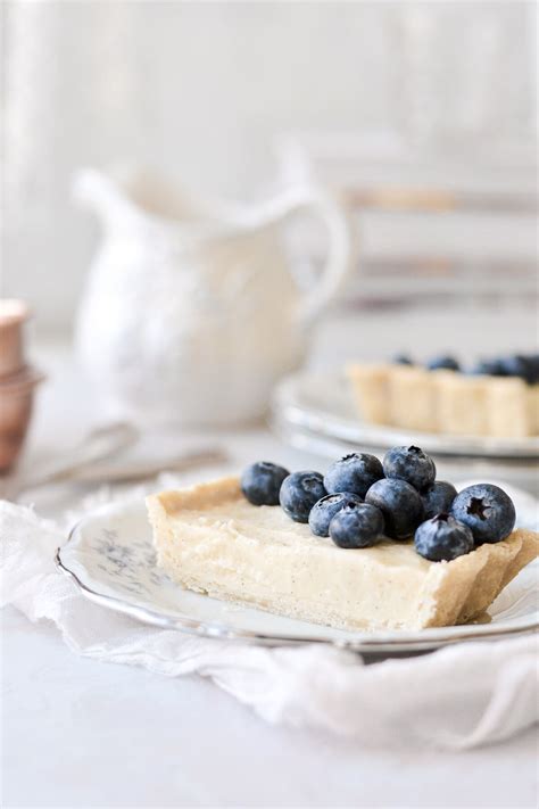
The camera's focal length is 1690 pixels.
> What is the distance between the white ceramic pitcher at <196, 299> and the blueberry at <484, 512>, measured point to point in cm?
approx. 30.3 cm
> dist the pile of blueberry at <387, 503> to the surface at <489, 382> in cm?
approx. 20.4 cm
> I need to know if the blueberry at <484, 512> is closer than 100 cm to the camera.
yes
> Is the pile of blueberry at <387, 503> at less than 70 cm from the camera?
yes
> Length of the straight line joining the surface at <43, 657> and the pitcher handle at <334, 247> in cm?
approx. 34.3 cm
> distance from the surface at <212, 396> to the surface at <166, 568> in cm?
approx. 25.3 cm
